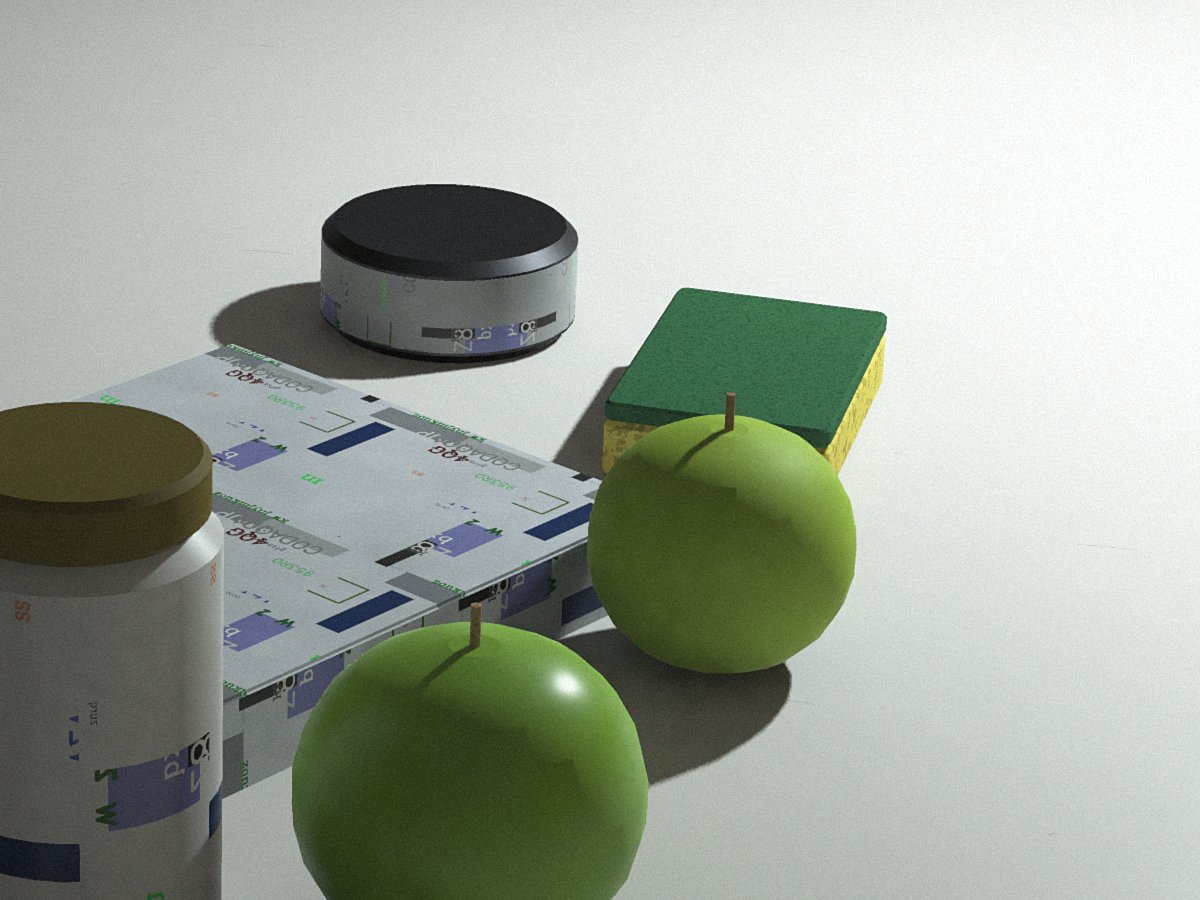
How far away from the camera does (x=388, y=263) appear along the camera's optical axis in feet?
3.986

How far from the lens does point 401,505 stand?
105.2 cm

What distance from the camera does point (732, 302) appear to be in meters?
1.218

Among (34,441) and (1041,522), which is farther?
(1041,522)

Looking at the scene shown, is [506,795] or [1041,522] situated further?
[1041,522]

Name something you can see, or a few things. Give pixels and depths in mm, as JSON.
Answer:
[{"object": "can", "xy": [448, 273], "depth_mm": 1211}]

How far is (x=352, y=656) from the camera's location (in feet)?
3.186

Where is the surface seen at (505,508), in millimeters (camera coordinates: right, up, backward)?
(-26, -16, -1054)

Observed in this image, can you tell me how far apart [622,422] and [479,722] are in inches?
12.11

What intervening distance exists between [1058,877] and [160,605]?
0.822ft

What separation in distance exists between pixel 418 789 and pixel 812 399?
33.8 cm

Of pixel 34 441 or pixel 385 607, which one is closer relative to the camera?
pixel 34 441

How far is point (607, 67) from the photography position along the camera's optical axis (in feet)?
5.032

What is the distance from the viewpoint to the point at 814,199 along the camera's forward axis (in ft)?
4.571

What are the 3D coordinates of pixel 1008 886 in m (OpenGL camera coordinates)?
(0.100, -0.107, -0.923)

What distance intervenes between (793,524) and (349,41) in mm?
610

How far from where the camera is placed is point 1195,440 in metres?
1.194

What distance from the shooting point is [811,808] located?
0.956 m
